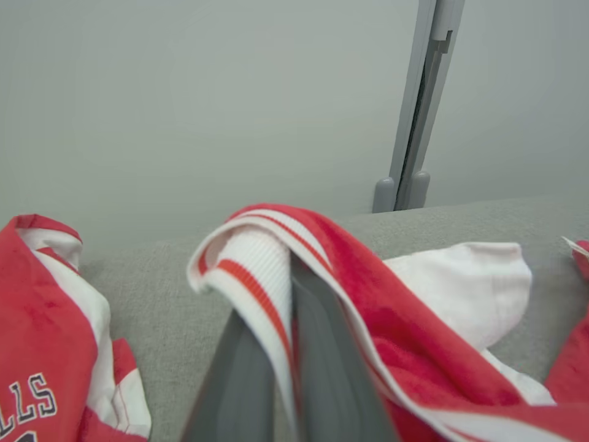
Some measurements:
Of the grey post located at <421, 112> and the point at <170, 308>, the more distant from the viewpoint is the grey post located at <421, 112>.
Looking at the point at <16, 123> and the point at <545, 317>, the one further back is the point at <16, 123>.
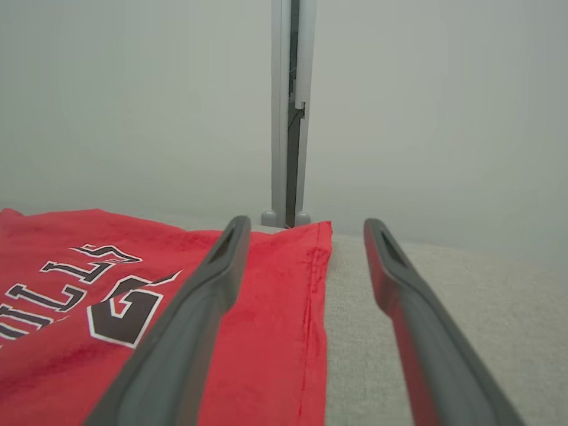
Of the point at <92, 182> and the point at <190, 384>, the more distant from the viewpoint is the point at <92, 182>.
Looking at the point at <557, 88> and the point at <94, 391>, the one further back is the point at <557, 88>.
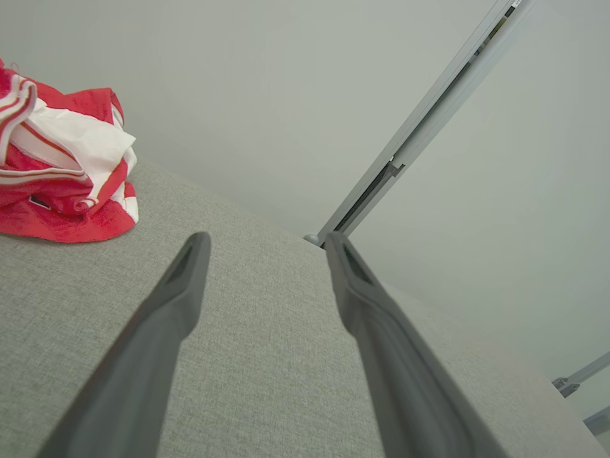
Of the point at <493, 205> and the point at <101, 46>, the more distant from the viewpoint is the point at <493, 205>.
Looking at the point at <520, 226> and the point at <465, 343>, the one further back is the point at <520, 226>.
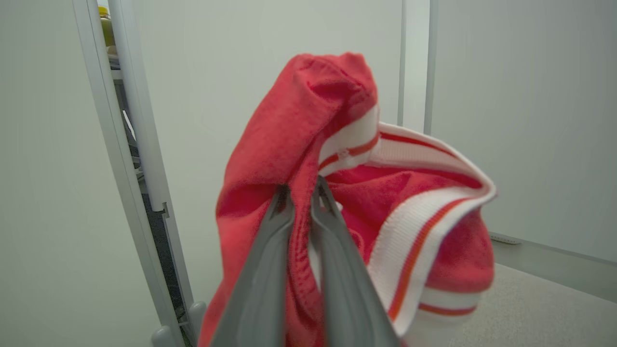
Of the point at <536, 44> and the point at <66, 324>, the more distant from the viewpoint is the point at <536, 44>.
Looking at the point at <508, 124> and the point at <147, 224>, the one further back is the point at <508, 124>.
